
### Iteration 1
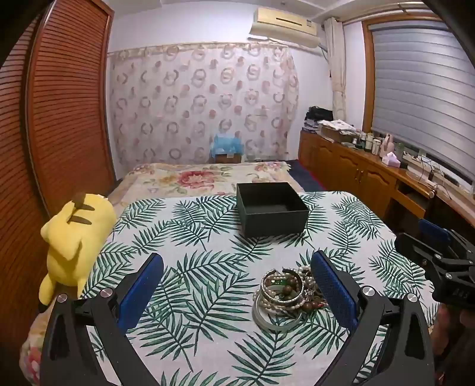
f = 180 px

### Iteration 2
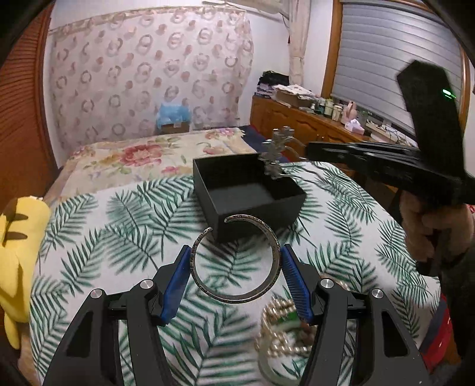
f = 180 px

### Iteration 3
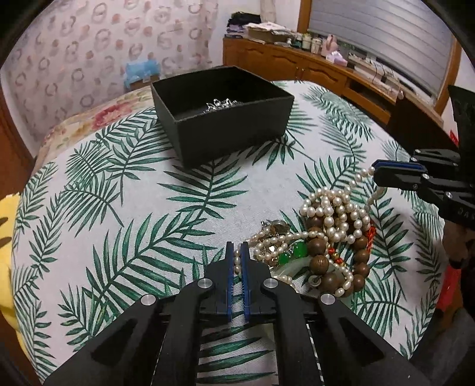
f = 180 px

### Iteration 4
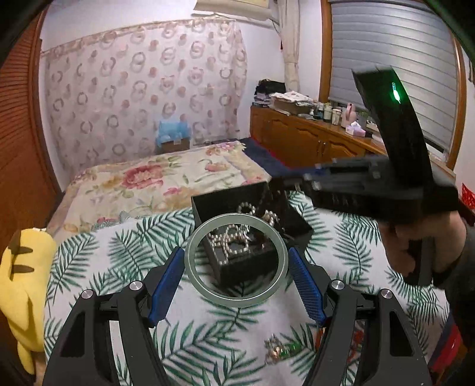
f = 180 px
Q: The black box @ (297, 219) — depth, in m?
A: 0.24 m
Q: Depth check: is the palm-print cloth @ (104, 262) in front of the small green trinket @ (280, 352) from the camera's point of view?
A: Nope
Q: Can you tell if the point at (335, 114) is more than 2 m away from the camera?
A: Nope
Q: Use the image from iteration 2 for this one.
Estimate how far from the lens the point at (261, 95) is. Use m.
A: 1.96 m
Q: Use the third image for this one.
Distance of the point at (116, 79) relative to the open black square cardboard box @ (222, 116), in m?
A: 1.99 m
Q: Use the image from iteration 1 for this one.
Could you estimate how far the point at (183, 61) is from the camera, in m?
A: 1.56 m
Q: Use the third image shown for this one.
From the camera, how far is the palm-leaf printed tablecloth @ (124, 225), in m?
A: 0.14 m
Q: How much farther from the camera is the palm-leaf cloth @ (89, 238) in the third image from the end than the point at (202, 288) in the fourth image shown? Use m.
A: 0.09 m
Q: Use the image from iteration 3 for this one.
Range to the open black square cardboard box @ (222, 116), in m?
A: 0.14 m
